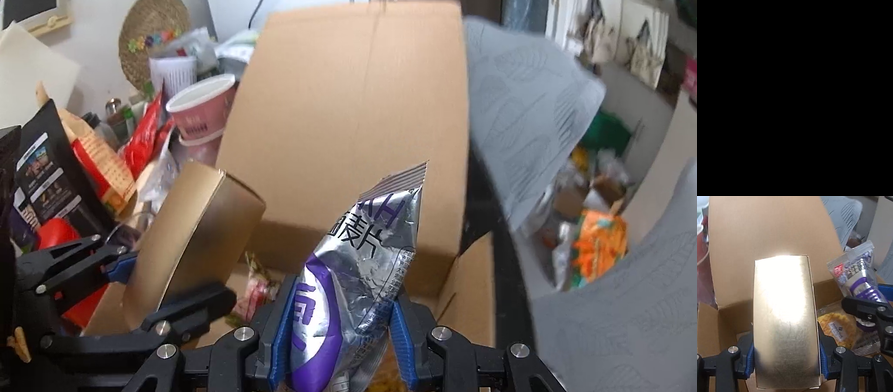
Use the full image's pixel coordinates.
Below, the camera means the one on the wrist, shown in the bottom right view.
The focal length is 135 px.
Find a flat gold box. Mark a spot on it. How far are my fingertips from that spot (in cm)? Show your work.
Where the fingertips would meet: pixel (785, 324), depth ≈ 13.1 cm
Flat gold box: pixel (786, 315), depth ≈ 8.8 cm
Ahead = object depth - fingertip depth = 8.8 - 13.1 = -4.3 cm
Right of the fingertips ≈ 0.1 cm
Down from the fingertips ≈ -1.7 cm
Distance = √(ahead² + right² + down²) = √((-4.3)² + 0.1² + (-1.7)²) = 4.6 cm
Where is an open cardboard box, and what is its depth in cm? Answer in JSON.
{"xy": [768, 228], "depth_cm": 20.4}
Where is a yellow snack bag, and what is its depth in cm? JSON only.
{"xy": [838, 326], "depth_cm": 21.3}
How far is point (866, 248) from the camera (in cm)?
12.9
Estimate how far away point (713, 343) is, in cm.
13.1
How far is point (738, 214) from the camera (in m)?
0.196
